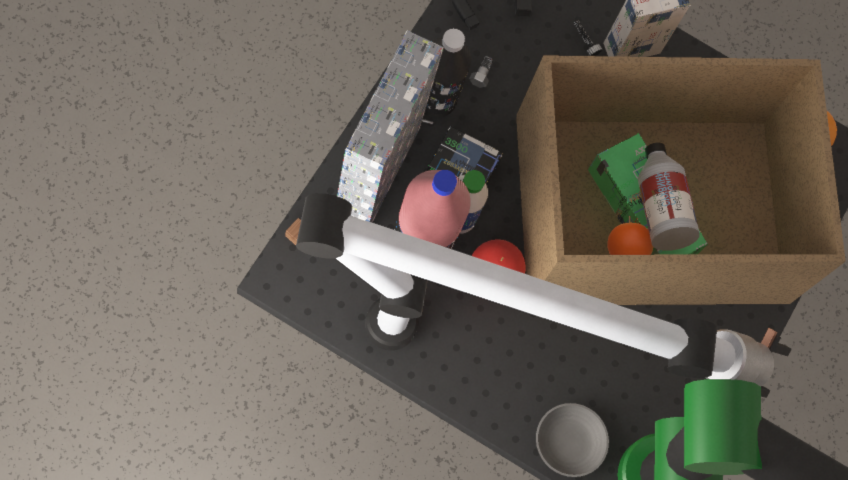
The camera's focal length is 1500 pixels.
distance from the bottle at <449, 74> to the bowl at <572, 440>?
about 55 cm

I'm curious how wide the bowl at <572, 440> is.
about 10 cm

